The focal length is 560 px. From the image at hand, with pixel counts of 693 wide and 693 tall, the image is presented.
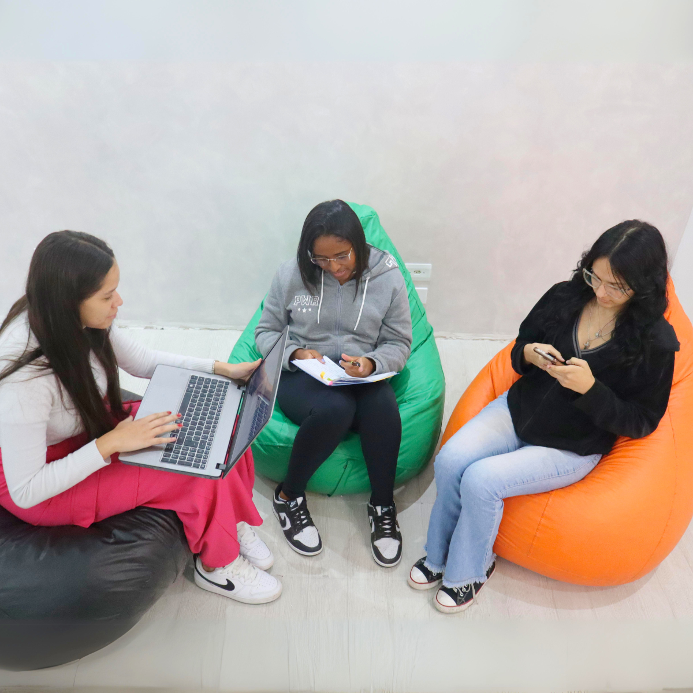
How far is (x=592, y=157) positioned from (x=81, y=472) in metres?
2.17

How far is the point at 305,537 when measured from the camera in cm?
182

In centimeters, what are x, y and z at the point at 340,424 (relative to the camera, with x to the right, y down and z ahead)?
(-2, 24, 175)

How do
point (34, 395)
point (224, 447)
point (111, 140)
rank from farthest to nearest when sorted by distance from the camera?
point (111, 140) > point (224, 447) > point (34, 395)

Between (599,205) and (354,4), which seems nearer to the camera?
(354,4)

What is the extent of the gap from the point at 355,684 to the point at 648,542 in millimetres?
1279

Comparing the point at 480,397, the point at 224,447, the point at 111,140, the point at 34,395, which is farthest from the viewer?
the point at 111,140

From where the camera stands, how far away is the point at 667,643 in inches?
20.5

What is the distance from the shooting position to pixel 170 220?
2.49 m

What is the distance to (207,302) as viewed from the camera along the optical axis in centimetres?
275

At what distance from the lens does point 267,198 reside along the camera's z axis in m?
2.40

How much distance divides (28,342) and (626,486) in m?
1.59

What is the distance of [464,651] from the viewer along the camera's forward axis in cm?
56

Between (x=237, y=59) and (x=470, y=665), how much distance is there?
2.13 metres

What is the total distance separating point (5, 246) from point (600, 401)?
2.59 m

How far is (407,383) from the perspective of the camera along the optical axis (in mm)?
2043

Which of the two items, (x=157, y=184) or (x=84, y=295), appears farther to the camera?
(x=157, y=184)

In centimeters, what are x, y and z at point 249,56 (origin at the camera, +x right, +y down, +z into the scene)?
(-36, -108, 207)

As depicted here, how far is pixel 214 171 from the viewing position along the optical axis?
2340mm

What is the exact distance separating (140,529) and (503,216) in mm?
1873

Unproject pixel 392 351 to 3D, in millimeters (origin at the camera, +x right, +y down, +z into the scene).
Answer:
(161, 19, 1922)

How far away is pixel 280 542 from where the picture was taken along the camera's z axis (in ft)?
6.10

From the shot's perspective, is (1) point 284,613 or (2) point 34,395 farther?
(1) point 284,613
